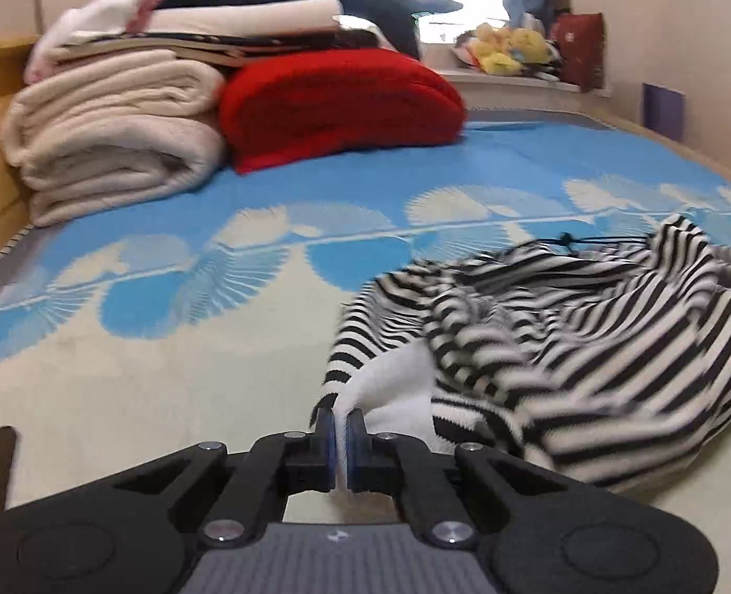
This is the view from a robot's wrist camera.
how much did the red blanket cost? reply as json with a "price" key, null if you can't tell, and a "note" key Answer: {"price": null, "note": "can't tell the price from the photo"}
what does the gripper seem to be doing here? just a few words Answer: handling a piece of clothing
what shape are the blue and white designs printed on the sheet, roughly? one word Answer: fans
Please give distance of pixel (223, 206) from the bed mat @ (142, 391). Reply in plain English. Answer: approx 445 mm
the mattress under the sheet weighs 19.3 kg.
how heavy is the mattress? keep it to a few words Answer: 19.3 kg
